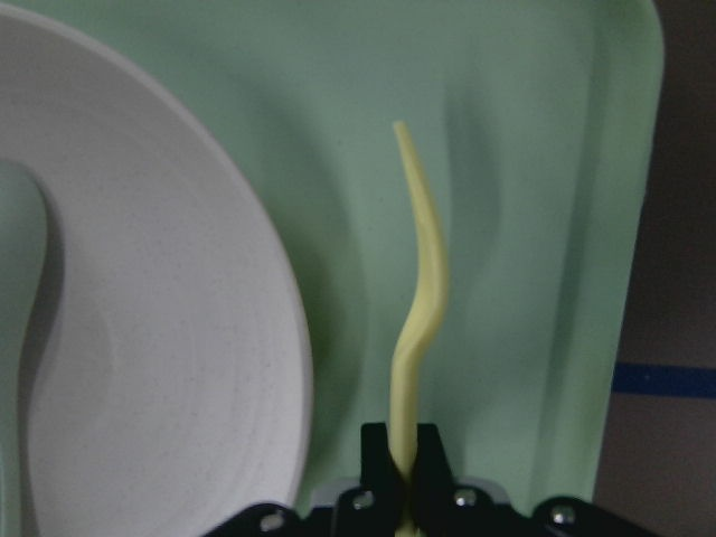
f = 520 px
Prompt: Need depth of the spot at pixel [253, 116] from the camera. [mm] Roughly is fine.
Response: 155

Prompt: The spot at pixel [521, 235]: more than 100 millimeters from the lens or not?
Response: Yes.

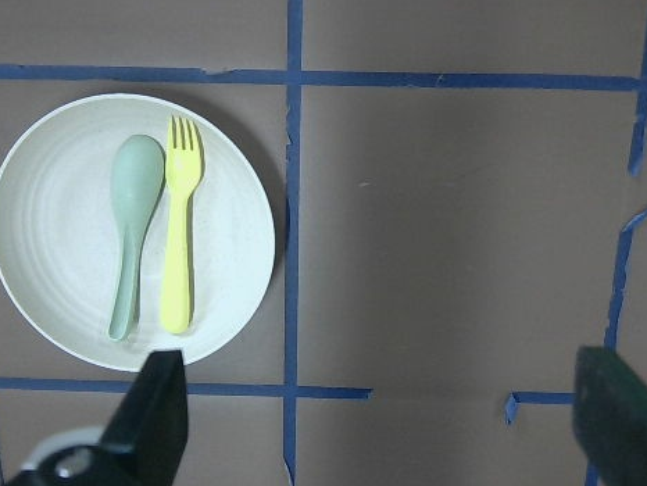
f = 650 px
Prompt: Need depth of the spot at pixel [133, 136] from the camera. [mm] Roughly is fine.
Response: 452

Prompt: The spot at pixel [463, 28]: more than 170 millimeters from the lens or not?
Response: Yes.

